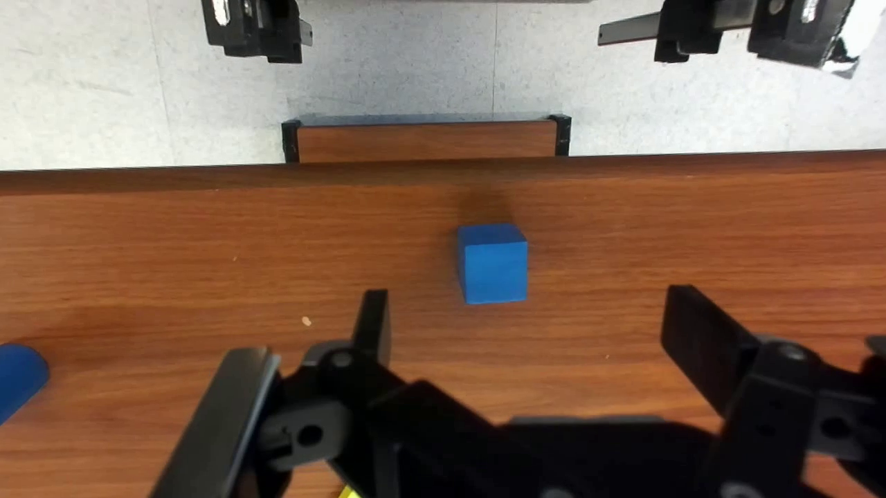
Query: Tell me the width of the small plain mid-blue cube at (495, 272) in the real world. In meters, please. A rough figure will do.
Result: Somewhere near 0.03 m.
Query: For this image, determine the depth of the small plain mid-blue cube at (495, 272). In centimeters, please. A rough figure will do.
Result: Roughly 22 cm.
